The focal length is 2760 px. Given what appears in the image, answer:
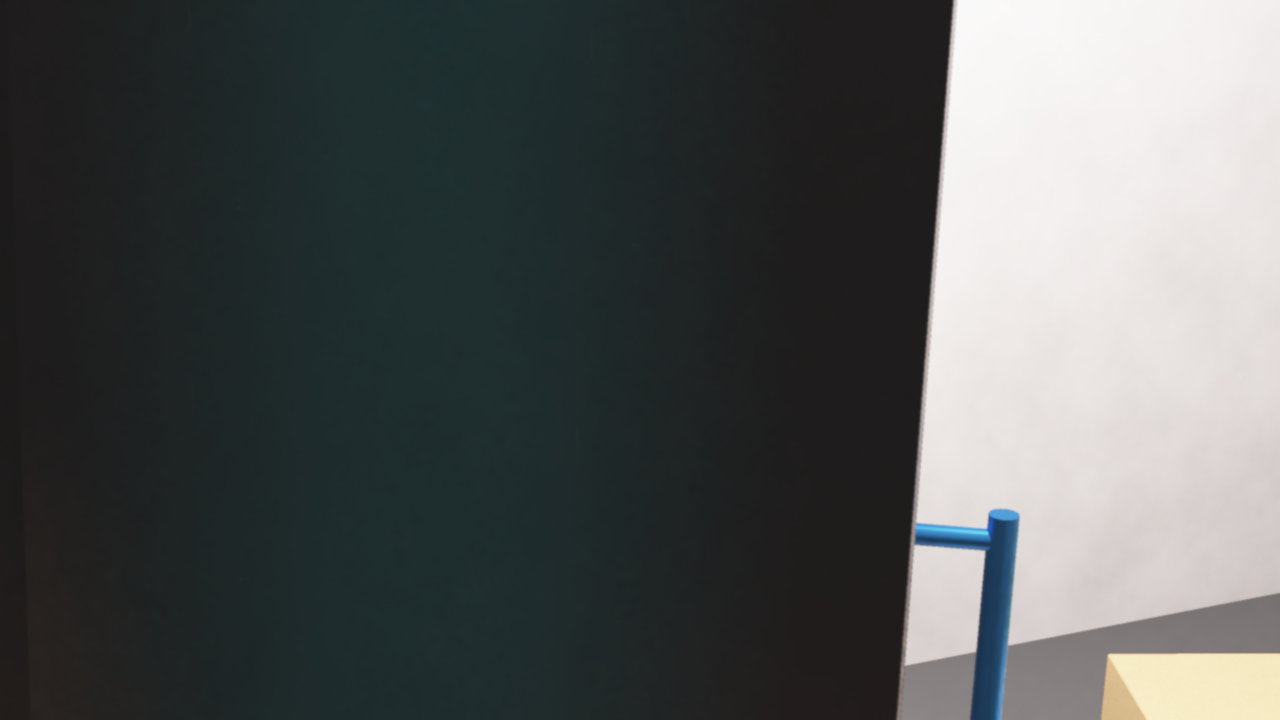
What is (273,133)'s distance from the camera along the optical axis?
2.282 feet

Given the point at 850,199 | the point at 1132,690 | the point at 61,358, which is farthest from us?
the point at 1132,690

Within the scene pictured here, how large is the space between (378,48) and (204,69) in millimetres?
46

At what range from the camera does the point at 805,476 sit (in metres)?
0.70

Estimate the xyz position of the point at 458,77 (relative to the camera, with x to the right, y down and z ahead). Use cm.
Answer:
(-4.5, -7.0, 68.2)

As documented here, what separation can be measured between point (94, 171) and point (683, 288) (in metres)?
0.15

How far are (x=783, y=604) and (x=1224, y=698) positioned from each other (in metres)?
0.86

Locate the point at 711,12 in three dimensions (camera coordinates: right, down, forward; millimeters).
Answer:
(17, -84, 665)

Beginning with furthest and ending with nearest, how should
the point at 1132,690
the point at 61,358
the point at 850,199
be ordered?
the point at 1132,690 > the point at 61,358 > the point at 850,199

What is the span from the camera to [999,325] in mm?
1647

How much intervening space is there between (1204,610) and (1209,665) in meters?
0.25

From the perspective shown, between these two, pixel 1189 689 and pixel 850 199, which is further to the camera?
pixel 1189 689

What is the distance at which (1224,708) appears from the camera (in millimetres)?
1498

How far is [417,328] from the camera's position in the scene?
705mm

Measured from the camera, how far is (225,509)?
28.77 inches

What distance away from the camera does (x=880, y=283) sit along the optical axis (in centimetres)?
67.8

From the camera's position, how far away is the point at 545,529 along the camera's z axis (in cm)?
71.5

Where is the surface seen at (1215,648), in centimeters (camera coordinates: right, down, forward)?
(36.2, 18.2, 173.7)

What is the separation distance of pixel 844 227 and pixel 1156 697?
0.89 meters

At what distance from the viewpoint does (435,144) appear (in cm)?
68.8

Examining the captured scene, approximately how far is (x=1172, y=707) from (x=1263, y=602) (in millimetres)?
336
